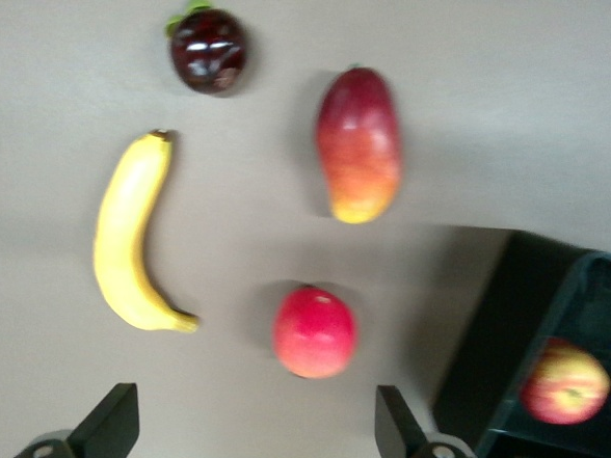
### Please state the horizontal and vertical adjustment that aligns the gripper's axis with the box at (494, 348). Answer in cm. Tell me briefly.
Move the gripper 20.1 cm right and 4.0 cm down.

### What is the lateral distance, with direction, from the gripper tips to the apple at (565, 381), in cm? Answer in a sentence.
The side offset from the fingertips to the apple at (565, 381) works out to 26.4 cm right.

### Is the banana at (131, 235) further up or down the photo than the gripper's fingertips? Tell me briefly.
In the photo, the banana at (131, 235) appears further up.

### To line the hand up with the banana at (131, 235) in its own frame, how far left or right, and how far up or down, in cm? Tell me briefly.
The gripper should go 12.1 cm left and 6.2 cm up.

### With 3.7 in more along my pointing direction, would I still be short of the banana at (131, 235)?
Yes

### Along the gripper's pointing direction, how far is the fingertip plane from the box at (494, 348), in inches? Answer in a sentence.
Counting only the direction the gripper points, the box at (494, 348) is ahead of the jaw tips by 7.6 in.

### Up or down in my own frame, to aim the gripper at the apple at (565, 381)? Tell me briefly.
It's down.

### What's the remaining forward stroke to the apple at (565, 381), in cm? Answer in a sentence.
Depth-wise, along the approach, the apple at (565, 381) lies in front of the fingers by 18.8 cm.

